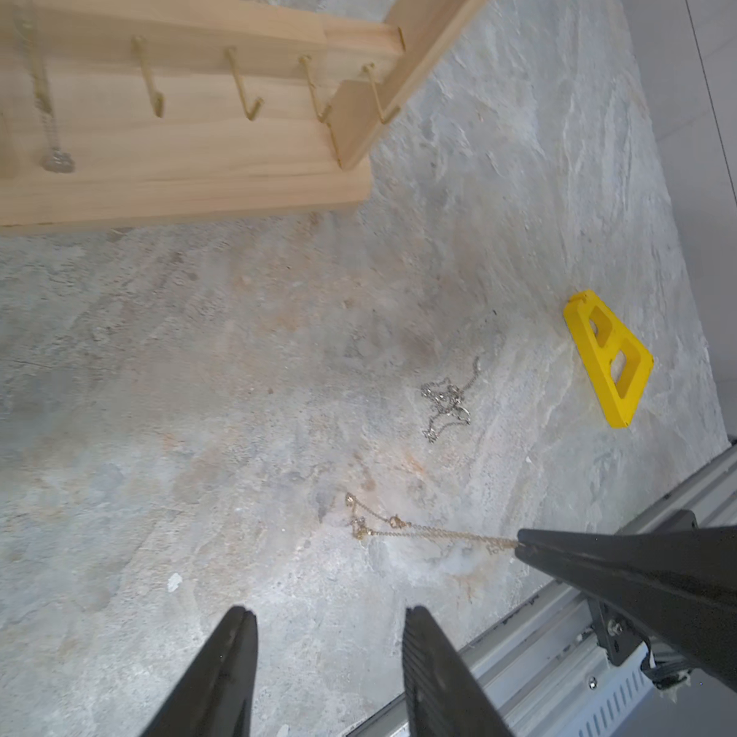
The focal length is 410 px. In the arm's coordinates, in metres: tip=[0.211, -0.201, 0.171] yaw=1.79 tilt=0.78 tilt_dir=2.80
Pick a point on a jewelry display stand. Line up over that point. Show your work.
Jewelry display stand: pixel (115, 113)
Spot straight below the gripper: (199, 525)
Error right in the picture: about -0.058 m
Error up in the picture: about 0.208 m
Picture right, in the arm's axes = (cos(yaw), sin(yaw)) = (cos(1.79), sin(1.79)) = (-0.217, 0.976)
Picture up, in the arm's axes = (-sin(yaw), cos(yaw)) = (-0.976, -0.217)
Move = error right * picture right + error up * picture up = -0.058 * (-0.217, 0.976) + 0.208 * (-0.976, -0.217) = (-0.190, -0.102) m
New position = tip + move = (0.211, -0.201) + (-0.190, -0.102) = (0.021, -0.303) m
Length of the move = sqrt((-0.190)^2 + (-0.102)^2) = 0.216 m
Lined up to begin with (within 0.02 m)? 0.216 >= 0.02, so no
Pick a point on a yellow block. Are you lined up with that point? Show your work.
Yellow block: pixel (602, 339)
Spot straight below the gripper: (199, 525)
Error right in the picture: about 0.388 m
Error up in the picture: about 0.146 m
Picture right, in the arm's axes = (cos(yaw), sin(yaw)) = (cos(1.79), sin(1.79)) = (-0.217, 0.976)
Picture up, in the arm's axes = (-sin(yaw), cos(yaw)) = (-0.976, -0.217)
Move = error right * picture right + error up * picture up = 0.388 * (-0.217, 0.976) + 0.146 * (-0.976, -0.217) = (-0.227, 0.347) m
New position = tip + move = (0.211, -0.201) + (-0.227, 0.347) = (-0.016, 0.146) m
Length of the move = sqrt((-0.227)^2 + 0.347^2) = 0.415 m
Lined up (within 0.02 m)? 0.415 >= 0.02, so no
